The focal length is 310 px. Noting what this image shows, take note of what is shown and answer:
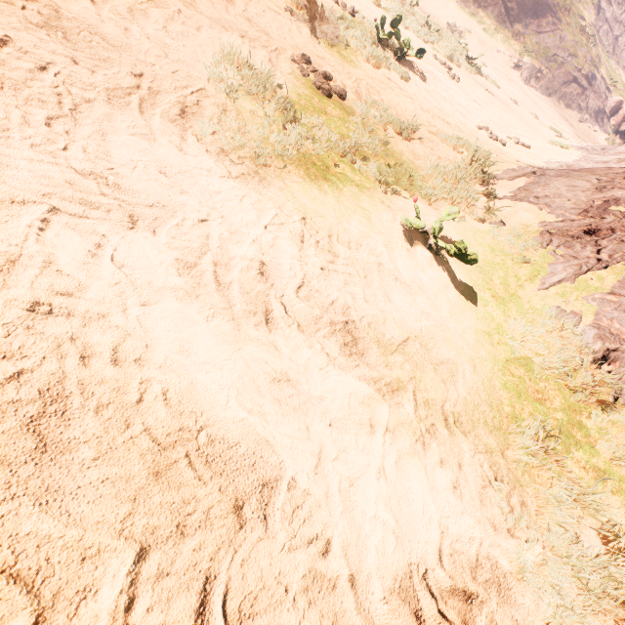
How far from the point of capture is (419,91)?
6305 millimetres

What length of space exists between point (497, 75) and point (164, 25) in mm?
22352

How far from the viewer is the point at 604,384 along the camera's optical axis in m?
2.56

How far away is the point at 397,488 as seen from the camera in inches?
56.2

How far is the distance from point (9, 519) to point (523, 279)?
3.78 metres

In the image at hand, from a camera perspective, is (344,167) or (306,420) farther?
(344,167)

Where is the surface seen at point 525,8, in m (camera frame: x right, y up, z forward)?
(16.46, 23.47, 24.11)

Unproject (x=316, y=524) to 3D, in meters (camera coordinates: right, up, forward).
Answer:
(0.02, -0.80, 1.18)

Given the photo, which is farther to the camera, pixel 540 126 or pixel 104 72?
pixel 540 126

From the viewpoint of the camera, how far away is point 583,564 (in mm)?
1618

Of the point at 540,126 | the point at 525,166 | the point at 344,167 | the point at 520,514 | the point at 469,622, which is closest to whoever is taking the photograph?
the point at 469,622

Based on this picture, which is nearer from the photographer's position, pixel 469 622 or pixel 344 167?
pixel 469 622

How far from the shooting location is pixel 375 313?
1991 mm

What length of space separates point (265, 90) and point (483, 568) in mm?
3711

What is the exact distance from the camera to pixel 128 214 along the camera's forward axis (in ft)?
5.10

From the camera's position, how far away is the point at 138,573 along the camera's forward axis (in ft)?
2.96

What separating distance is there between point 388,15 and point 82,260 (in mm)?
13898

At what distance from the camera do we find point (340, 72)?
4.54 metres

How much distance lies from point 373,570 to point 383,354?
3.27ft

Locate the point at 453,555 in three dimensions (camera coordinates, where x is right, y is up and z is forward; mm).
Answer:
(623, -1072, 1380)

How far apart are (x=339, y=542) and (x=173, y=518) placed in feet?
2.02

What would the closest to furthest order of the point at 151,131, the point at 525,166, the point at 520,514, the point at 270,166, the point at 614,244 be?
the point at 520,514 → the point at 151,131 → the point at 270,166 → the point at 614,244 → the point at 525,166

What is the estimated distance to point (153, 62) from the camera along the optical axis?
95.0 inches
